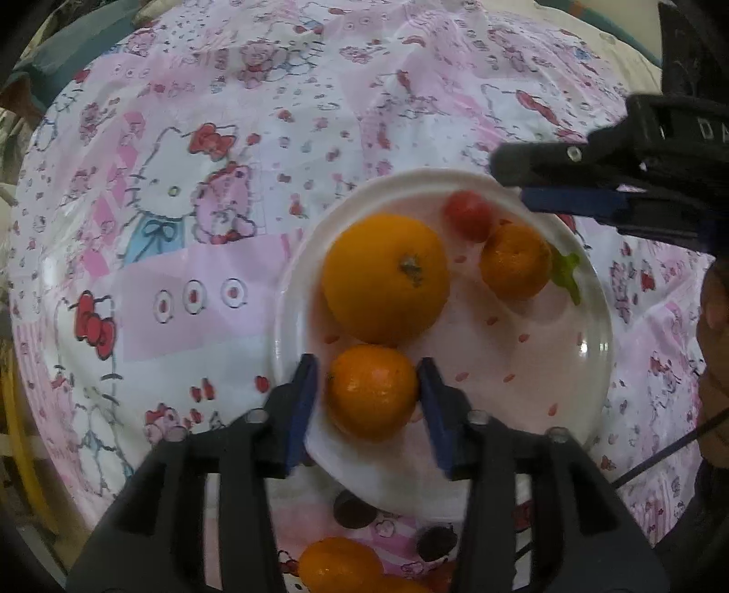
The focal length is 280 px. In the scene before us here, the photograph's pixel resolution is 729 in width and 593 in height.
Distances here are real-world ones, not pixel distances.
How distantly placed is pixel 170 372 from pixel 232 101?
0.227 m

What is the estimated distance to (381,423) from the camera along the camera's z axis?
10.0 cm

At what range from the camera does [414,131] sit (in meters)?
0.193

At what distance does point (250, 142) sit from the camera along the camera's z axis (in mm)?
169

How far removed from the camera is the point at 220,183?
0.522 ft

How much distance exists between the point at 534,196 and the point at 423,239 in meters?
0.067

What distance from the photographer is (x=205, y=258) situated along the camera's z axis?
0.142 m

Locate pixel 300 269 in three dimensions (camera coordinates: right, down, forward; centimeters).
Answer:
(-3.3, -1.2, 13.9)

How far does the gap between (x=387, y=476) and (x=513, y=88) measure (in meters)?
0.375

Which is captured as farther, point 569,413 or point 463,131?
point 463,131

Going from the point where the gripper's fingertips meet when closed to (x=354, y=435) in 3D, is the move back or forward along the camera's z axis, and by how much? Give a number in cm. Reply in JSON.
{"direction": "back", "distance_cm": 2.5}

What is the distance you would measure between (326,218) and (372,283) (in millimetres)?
56

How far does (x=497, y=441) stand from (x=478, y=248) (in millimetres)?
131

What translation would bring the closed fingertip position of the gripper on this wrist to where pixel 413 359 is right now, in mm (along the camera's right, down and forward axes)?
(26, 1, 18)

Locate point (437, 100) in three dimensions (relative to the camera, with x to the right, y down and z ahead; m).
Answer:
(0.067, -0.179, 0.212)

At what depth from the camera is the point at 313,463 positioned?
122mm

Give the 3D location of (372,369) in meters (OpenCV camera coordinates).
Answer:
(0.002, 0.030, 0.107)

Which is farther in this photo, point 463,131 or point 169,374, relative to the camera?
point 463,131

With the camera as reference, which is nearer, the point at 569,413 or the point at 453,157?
the point at 569,413

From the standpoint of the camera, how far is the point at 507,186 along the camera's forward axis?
0.100 meters

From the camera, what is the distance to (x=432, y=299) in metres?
0.117

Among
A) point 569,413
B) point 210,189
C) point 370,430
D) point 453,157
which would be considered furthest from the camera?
point 453,157

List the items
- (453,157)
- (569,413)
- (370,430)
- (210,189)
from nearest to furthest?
(370,430), (569,413), (210,189), (453,157)

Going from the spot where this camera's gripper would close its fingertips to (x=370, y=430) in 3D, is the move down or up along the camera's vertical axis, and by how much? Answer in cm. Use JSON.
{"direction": "down", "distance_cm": 1.9}

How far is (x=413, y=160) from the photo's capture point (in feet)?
0.611

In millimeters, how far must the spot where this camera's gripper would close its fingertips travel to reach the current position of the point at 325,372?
21

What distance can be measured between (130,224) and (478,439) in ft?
0.741
